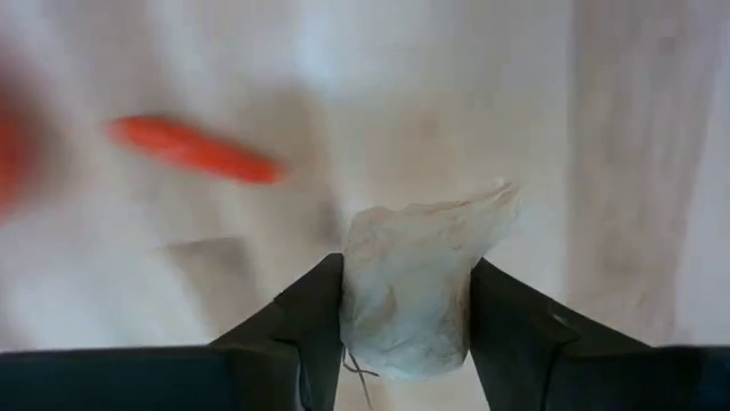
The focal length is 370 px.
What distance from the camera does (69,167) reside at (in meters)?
0.15

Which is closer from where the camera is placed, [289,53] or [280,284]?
[289,53]

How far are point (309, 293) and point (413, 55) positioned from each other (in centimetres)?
8.8

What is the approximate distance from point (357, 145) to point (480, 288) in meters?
0.07

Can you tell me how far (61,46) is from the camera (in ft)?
0.42

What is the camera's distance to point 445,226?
93 millimetres

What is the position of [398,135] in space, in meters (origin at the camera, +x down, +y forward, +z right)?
(-0.027, 0.136, 0.011)

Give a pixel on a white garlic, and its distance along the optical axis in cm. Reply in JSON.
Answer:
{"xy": [416, 287], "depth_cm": 8.7}

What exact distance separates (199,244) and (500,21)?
144 mm

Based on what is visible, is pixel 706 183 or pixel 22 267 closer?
pixel 706 183

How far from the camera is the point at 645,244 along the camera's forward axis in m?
0.15

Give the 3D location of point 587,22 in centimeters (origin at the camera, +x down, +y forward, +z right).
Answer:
(-6.0, 11.7, 7.0)

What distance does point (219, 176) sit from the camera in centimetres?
14.5

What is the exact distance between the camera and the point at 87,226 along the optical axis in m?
0.16

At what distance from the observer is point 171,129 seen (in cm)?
13.1

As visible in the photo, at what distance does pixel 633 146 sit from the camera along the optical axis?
13.3 cm

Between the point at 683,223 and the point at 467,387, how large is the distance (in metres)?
0.12
